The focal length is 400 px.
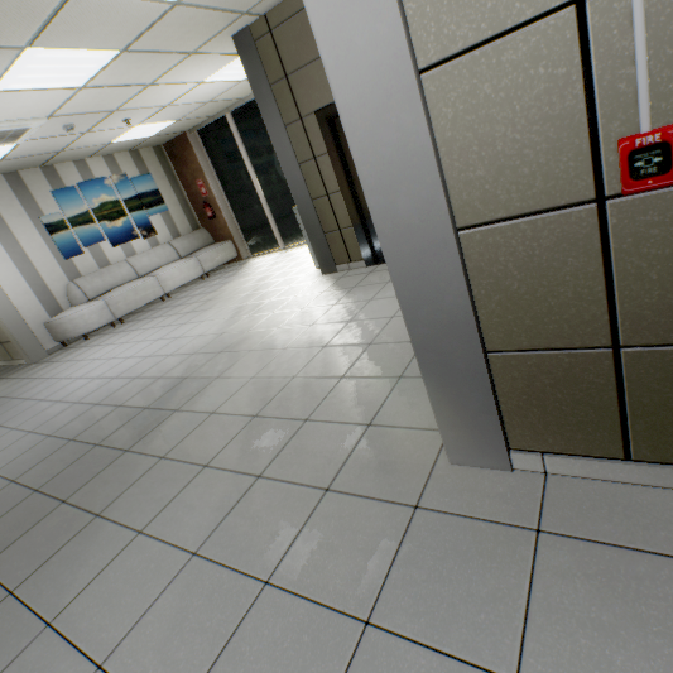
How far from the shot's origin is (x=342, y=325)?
13.4 ft

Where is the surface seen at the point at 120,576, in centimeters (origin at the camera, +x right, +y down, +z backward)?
(-107, 119, -210)

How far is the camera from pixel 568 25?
98 centimetres

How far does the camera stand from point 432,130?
126cm

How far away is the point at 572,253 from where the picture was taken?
1.24m

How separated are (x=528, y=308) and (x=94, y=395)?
497 centimetres

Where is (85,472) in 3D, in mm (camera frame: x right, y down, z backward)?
(-1917, 1039, -3213)

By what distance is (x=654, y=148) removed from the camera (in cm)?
99

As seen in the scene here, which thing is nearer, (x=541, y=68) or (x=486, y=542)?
(x=541, y=68)

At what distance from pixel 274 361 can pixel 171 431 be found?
41.4 inches

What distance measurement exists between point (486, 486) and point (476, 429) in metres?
0.25

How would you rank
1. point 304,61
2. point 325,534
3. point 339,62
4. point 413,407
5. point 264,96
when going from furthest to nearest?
point 264,96 → point 304,61 → point 413,407 → point 325,534 → point 339,62

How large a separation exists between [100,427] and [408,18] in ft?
13.4

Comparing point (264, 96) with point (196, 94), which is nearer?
point (264, 96)

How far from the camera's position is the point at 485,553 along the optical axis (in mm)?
1508

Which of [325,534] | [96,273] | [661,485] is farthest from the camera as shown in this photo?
[96,273]

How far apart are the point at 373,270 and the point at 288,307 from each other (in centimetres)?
126

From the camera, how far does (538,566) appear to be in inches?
55.1

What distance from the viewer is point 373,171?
1.40 meters

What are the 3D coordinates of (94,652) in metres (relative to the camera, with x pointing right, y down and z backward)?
(-1.00, 1.31, -1.76)

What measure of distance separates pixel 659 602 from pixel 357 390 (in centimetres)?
190

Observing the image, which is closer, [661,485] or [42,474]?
[661,485]

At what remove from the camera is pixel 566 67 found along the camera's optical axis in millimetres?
1022
